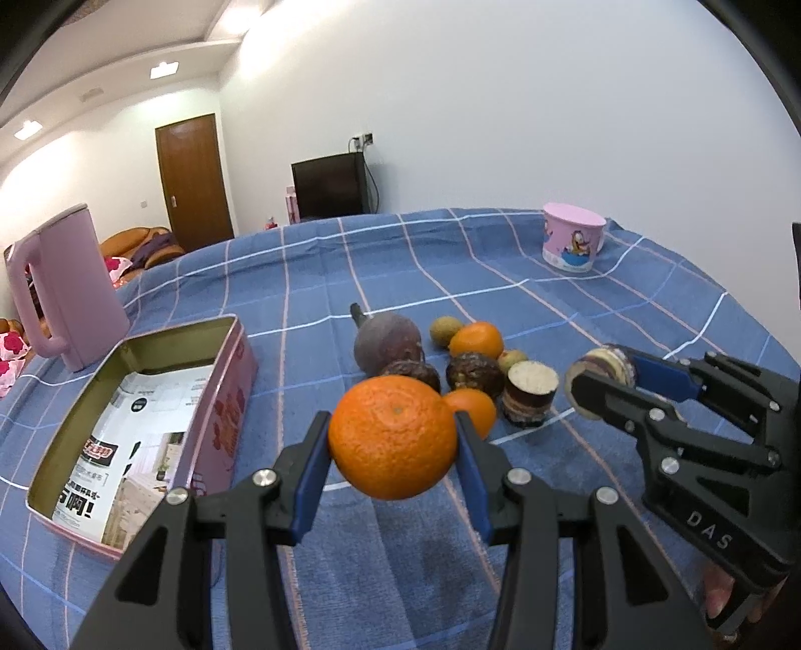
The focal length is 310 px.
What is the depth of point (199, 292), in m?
0.38
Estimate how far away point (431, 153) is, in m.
1.24
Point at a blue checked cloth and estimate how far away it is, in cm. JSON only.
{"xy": [388, 576], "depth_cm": 10.7}
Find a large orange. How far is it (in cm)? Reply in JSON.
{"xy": [390, 429], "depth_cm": 9.3}
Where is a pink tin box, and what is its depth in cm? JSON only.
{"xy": [218, 409], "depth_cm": 16.2}
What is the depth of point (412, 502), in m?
0.14
